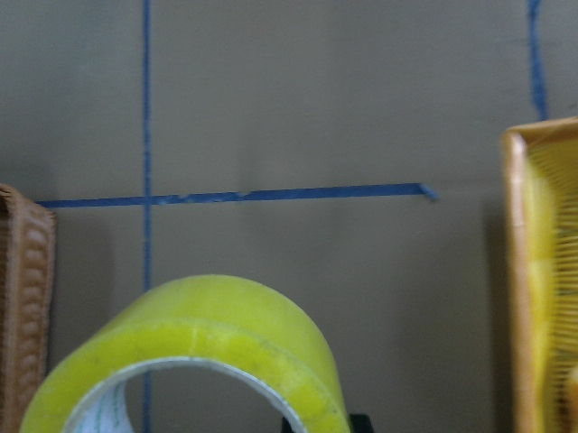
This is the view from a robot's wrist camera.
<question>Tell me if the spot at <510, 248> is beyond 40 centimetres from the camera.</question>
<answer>No</answer>
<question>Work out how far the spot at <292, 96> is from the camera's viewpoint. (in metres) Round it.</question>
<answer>0.42 metres</answer>
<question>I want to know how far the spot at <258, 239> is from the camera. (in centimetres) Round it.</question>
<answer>42 centimetres</answer>
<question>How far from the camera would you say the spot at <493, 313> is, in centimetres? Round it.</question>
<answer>33 centimetres</answer>
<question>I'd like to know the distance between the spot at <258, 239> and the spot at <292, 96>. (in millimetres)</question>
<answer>148 millimetres</answer>
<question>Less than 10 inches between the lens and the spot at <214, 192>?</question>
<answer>No</answer>
